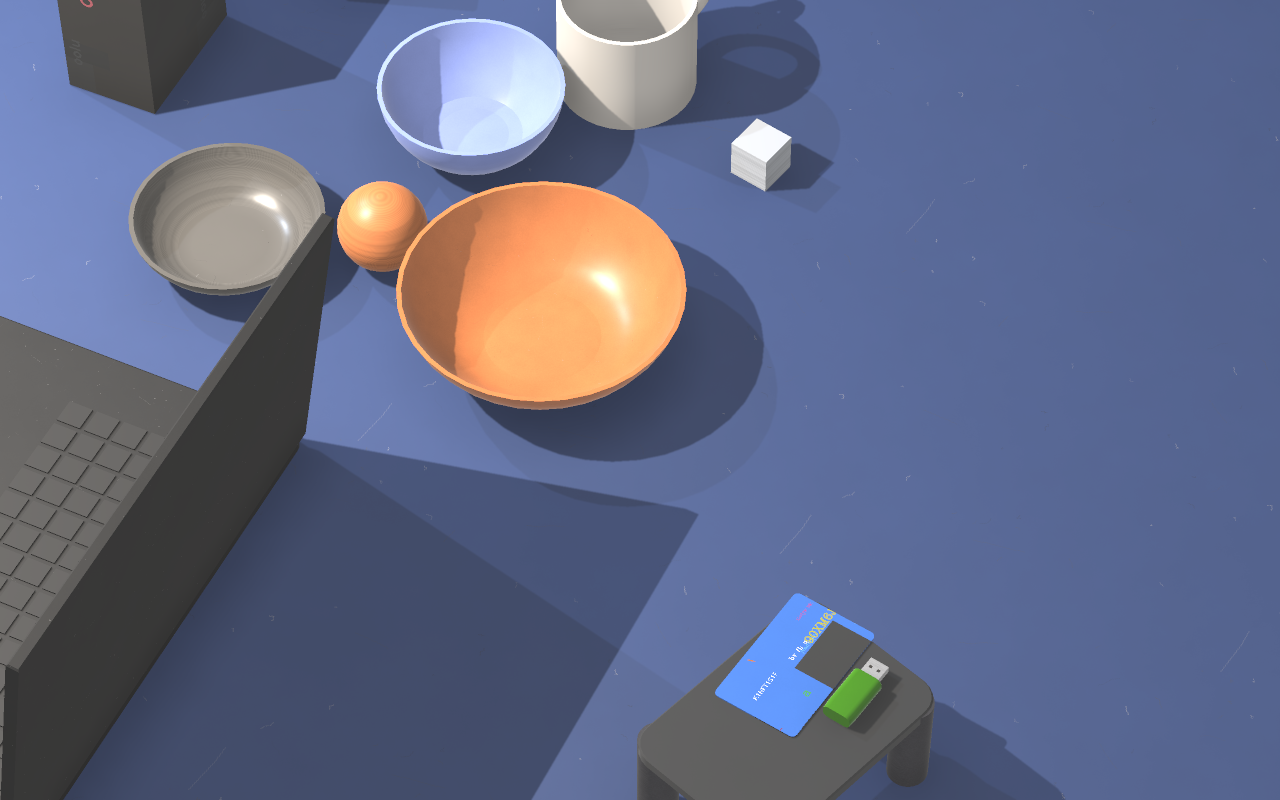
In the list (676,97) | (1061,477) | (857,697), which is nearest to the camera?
(857,697)

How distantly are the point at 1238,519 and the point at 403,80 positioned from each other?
0.612 metres

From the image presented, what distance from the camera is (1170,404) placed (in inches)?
100.21

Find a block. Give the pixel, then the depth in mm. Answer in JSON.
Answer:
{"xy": [760, 154], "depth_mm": 2639}

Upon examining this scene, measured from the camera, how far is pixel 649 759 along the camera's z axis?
7.532 feet

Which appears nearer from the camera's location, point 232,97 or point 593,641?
point 593,641

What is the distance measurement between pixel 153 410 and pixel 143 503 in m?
0.300

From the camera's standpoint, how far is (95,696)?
2.321 metres

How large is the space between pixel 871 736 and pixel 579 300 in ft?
1.358

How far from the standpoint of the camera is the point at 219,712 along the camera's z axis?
94.41 inches

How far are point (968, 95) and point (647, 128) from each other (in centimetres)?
21.2

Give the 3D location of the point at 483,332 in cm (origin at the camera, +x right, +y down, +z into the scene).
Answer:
(-9.7, -4.2, 257.5)

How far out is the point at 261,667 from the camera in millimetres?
2418

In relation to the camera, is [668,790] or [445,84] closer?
[668,790]

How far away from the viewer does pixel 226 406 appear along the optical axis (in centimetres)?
230.6

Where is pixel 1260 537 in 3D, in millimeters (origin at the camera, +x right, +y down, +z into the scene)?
(371, 82, 2481)

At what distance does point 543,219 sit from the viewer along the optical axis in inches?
102.43

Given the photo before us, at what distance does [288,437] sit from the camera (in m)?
2.481
